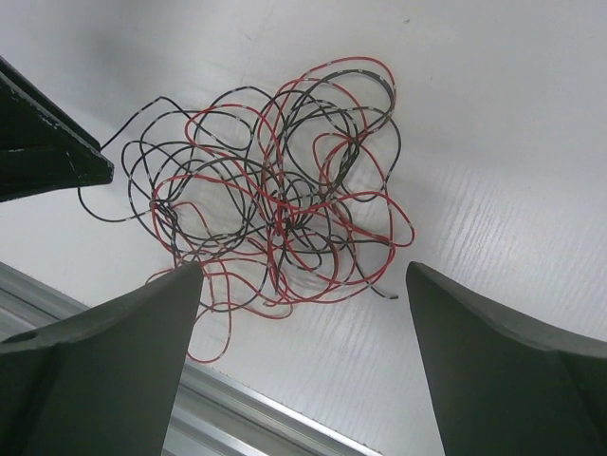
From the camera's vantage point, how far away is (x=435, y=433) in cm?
25.0

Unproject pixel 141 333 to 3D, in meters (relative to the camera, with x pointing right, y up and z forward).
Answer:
(-0.045, -0.029, 0.099)

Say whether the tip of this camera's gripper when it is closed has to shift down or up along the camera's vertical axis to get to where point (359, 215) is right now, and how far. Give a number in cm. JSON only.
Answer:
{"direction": "up", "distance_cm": 2.4}

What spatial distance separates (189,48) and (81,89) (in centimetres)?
9.3

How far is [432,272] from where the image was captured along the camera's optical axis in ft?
0.444

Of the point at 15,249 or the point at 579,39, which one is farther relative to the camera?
the point at 15,249

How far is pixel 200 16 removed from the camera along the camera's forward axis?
0.262 m

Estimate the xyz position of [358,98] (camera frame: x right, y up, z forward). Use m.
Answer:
(0.031, 0.081, 0.242)

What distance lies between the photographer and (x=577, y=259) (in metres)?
0.212

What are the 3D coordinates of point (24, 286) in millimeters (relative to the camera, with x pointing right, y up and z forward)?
(-240, -52, 308)

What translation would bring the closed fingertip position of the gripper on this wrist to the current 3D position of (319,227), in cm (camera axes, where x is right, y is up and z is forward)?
(0.7, 1.6, 10.2)

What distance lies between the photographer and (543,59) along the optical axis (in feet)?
0.703

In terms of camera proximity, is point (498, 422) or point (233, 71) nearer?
point (498, 422)

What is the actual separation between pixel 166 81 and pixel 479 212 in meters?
0.230

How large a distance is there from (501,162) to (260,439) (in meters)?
0.252

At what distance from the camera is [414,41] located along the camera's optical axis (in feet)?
0.760

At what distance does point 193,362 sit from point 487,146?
25.2 cm

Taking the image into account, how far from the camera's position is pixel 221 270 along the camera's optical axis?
270 millimetres

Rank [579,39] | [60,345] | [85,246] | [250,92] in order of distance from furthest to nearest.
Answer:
[85,246] → [250,92] → [579,39] → [60,345]

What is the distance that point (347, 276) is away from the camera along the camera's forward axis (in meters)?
0.251

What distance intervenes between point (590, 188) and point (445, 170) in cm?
7.7

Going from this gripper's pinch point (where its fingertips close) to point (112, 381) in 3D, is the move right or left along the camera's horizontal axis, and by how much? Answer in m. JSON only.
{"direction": "left", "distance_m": 0.044}

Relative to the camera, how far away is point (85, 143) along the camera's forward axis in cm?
19.8

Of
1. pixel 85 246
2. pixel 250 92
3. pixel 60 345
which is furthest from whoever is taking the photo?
pixel 85 246

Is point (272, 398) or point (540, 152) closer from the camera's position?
point (540, 152)

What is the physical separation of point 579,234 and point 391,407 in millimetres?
158

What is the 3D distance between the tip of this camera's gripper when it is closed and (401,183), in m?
0.113
